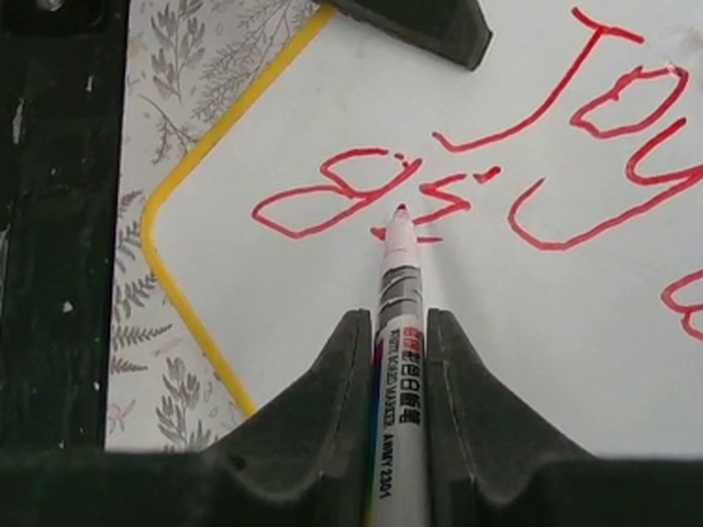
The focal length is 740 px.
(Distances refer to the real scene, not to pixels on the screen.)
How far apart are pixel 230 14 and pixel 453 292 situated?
34.2cm

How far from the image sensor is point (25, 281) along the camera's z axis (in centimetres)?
46.4

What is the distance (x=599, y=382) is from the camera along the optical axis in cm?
20.6

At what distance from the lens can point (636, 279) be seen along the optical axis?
0.660ft

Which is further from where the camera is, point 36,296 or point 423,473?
point 36,296

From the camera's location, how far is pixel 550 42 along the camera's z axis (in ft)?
0.690

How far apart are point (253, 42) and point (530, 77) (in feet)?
1.030

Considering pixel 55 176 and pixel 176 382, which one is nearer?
pixel 176 382

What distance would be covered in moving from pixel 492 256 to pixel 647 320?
1.91 inches

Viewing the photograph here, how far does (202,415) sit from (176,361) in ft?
0.117

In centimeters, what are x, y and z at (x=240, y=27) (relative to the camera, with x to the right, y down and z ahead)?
(-7.4, -15.9, 49.3)

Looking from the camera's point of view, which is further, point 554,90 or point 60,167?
point 60,167

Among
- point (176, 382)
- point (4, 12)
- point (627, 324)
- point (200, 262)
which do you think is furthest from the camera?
point (4, 12)

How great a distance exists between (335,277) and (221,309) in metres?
0.048

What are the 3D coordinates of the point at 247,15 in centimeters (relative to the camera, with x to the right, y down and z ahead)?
(-6.9, -16.7, 49.5)

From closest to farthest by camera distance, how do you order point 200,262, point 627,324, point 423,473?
point 423,473
point 627,324
point 200,262

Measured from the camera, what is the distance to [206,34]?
19.44 inches

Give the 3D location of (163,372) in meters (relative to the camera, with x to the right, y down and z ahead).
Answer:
(-0.109, 0.063, 0.441)

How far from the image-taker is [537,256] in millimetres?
214

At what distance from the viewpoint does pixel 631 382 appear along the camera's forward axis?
0.202 m

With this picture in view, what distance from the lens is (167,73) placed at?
0.489 metres

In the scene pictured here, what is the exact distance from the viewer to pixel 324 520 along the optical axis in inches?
2.45

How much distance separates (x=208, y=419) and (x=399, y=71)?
0.267 metres
